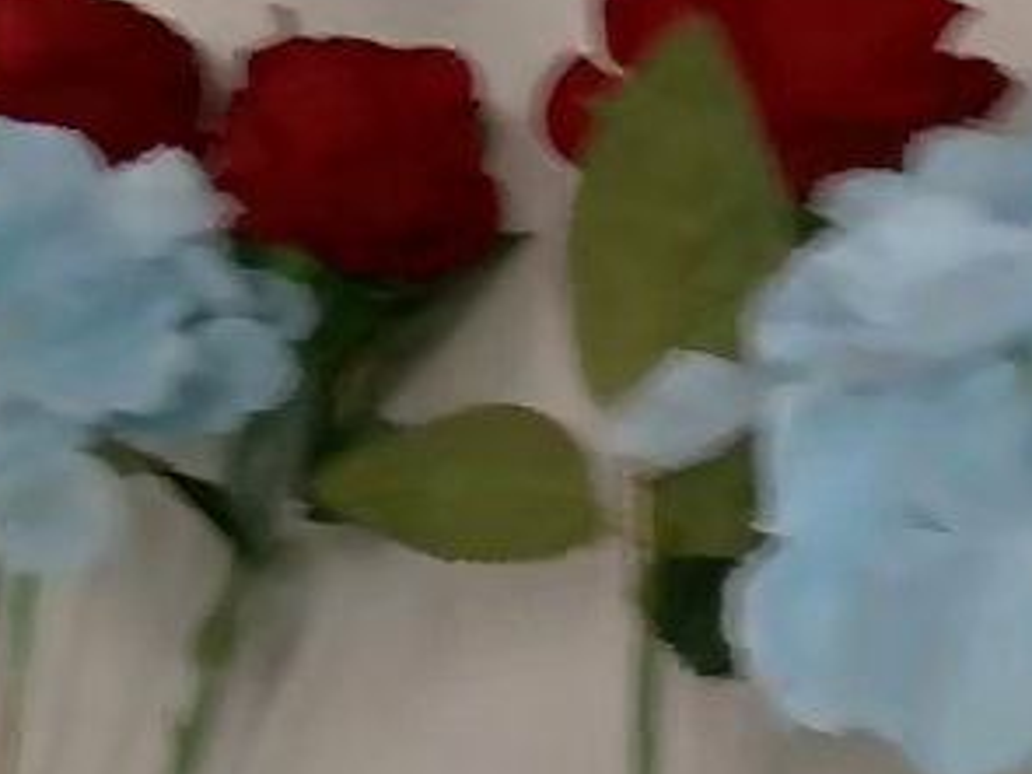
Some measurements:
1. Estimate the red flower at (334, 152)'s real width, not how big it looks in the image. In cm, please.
7.4 cm
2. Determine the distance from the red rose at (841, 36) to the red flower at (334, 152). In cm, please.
14.6 cm
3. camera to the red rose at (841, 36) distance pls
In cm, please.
26.3 cm
